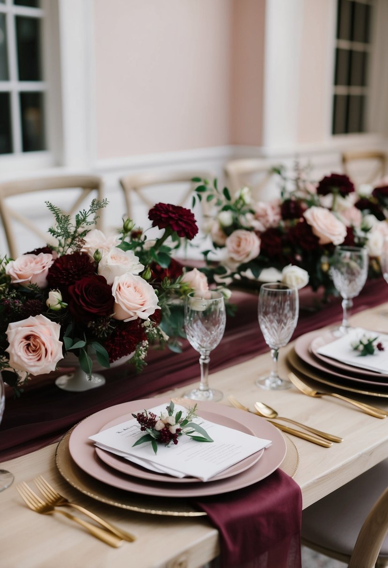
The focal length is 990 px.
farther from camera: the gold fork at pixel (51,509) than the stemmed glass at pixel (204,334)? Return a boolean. False
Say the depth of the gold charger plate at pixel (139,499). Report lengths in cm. The depth of the gold charger plate at pixel (139,499) is 130.2 cm.
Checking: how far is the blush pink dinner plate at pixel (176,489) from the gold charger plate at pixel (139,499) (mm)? The distance of the blush pink dinner plate at pixel (176,489) from the gold charger plate at pixel (139,499) is about 51 mm.
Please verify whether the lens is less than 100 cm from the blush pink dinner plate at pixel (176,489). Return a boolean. False
